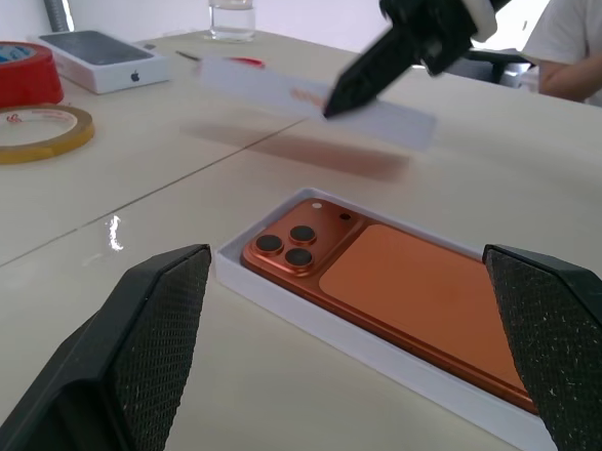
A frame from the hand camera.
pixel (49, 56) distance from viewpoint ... 16.6 in
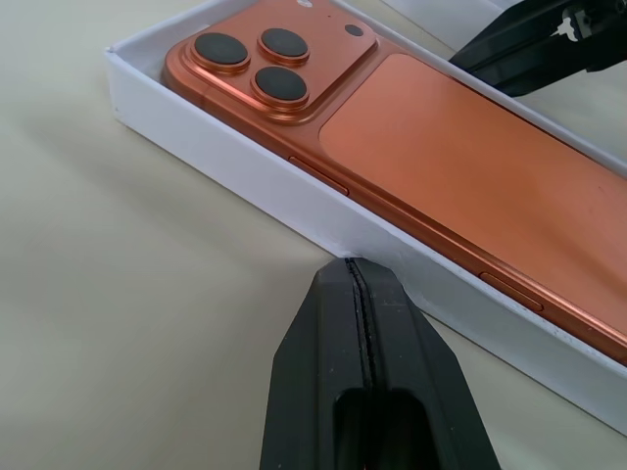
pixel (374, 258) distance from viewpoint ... 3.7 in
